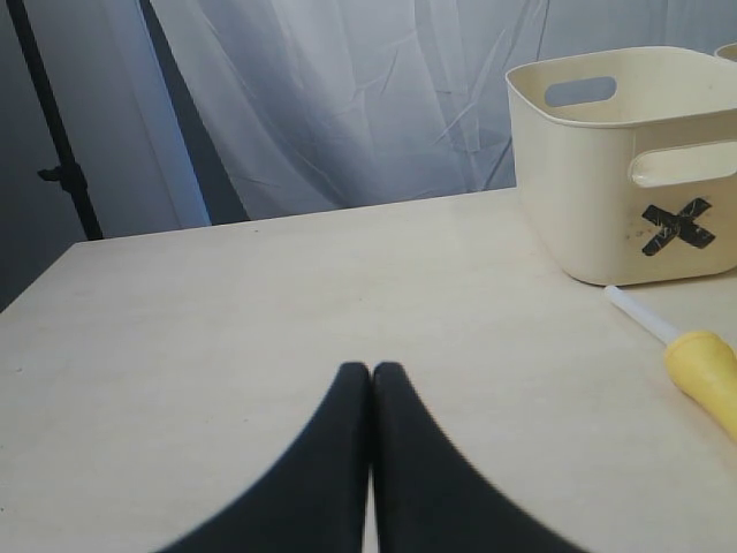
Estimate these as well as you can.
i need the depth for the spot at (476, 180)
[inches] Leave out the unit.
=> 33.5
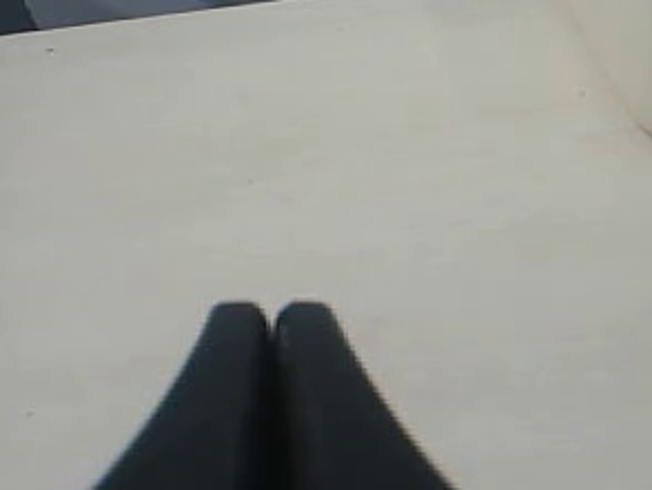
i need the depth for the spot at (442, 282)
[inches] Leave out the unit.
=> 17.2
